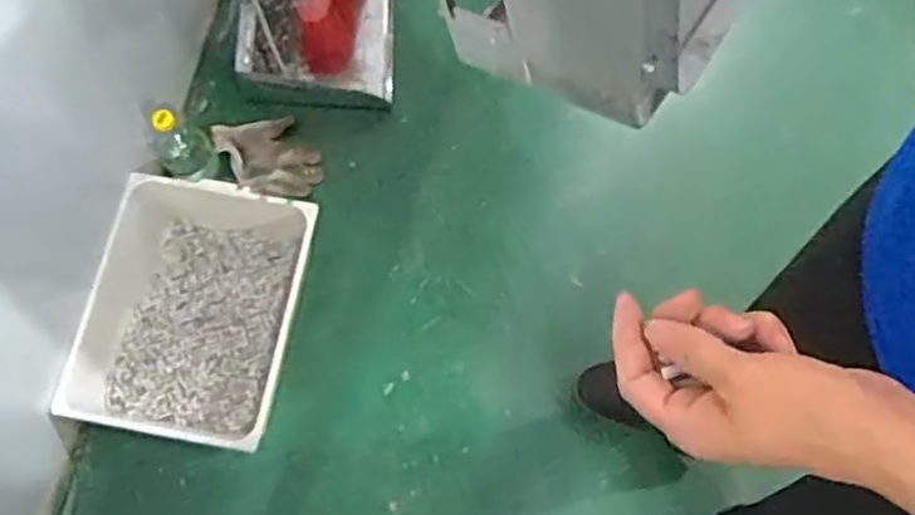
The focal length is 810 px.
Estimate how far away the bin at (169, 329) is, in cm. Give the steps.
Opposite edges: (217, 180), (153, 435)
Physical size ≈ 38.4 cm
Size in the image = √((217 − 153)² + (435 − 180)²) = 263 px
Depth = focal length × physical size ÷ size in the image = 810 × 38.4 ÷ 263 = 118.3 cm
